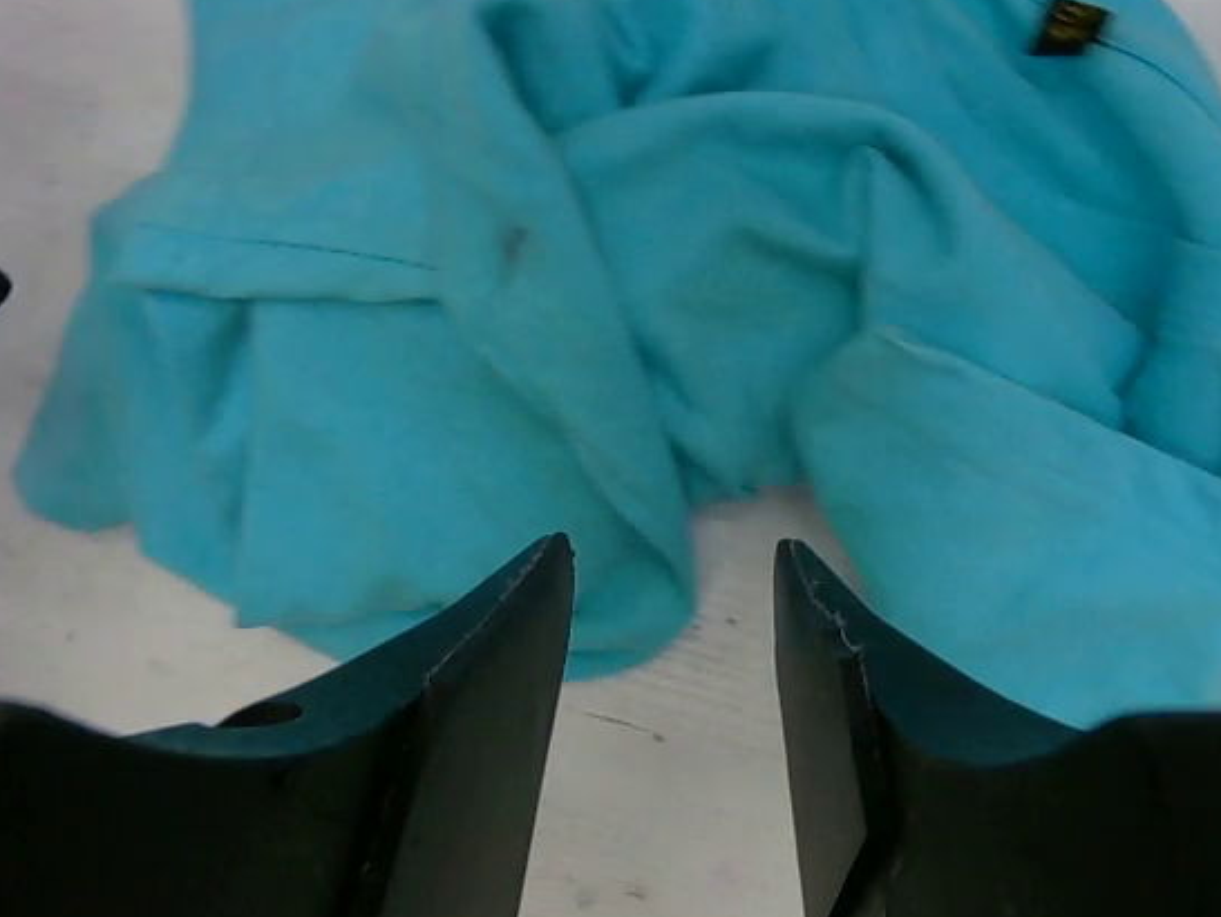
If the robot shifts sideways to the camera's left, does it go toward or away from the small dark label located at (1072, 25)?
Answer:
away from
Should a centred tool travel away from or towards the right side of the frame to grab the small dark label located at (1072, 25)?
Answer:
towards
